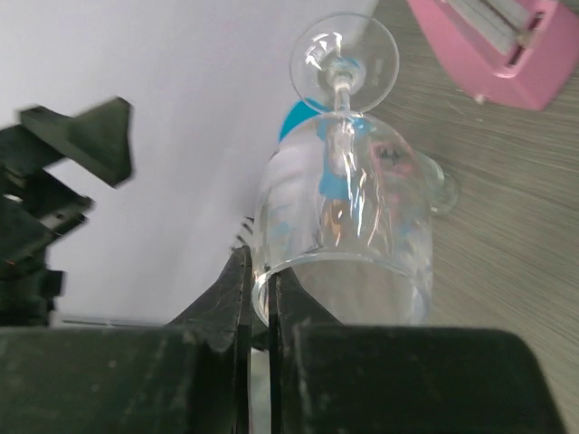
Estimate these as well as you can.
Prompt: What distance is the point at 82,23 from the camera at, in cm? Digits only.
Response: 54.2

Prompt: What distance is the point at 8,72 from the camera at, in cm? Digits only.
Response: 52.0

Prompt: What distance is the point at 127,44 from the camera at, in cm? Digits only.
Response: 58.3

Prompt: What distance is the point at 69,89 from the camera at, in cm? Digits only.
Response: 56.6

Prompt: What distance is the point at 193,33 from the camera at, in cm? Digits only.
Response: 62.5

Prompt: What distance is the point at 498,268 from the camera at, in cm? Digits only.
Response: 42.0

